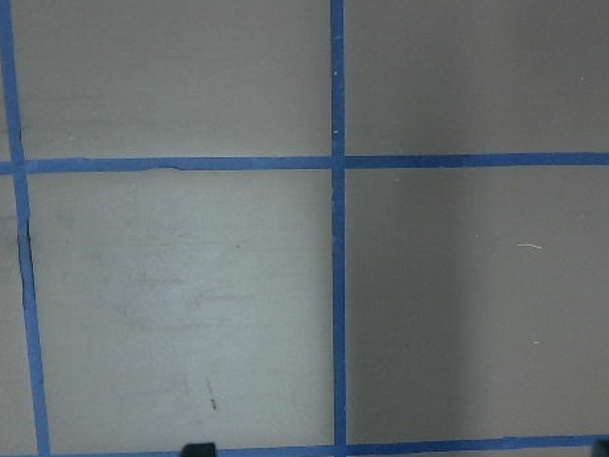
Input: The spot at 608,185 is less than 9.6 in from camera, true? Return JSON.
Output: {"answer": false}
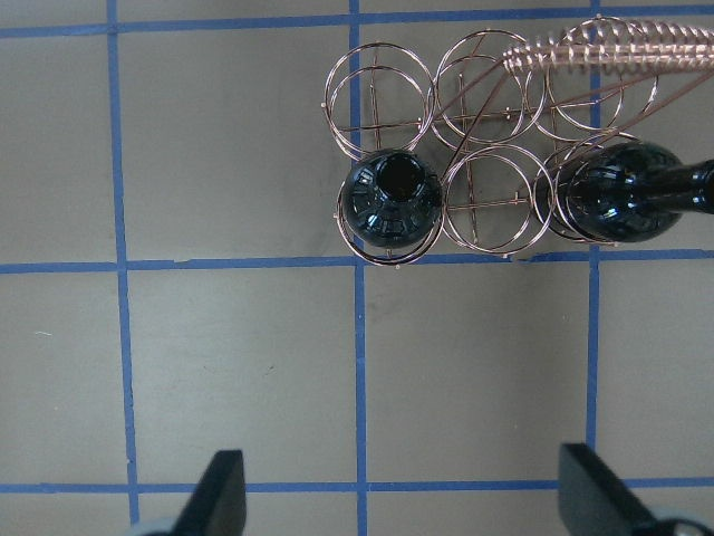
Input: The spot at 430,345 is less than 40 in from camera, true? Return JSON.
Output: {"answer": true}
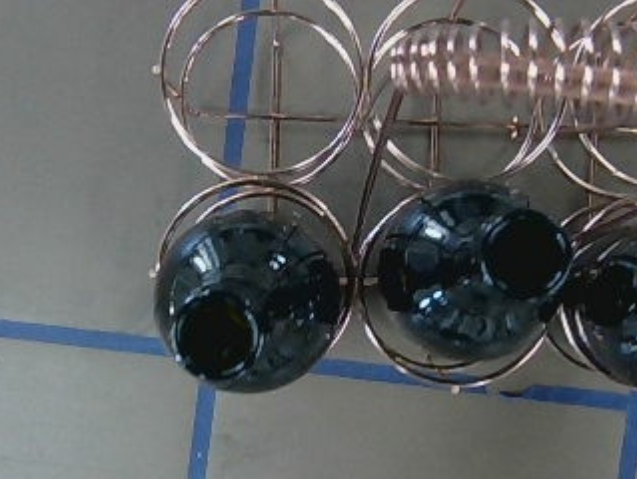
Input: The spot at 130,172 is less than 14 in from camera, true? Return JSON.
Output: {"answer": false}
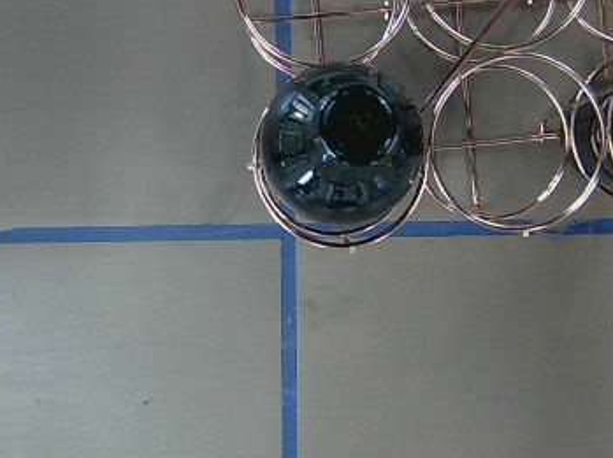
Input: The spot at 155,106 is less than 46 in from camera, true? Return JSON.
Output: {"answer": true}
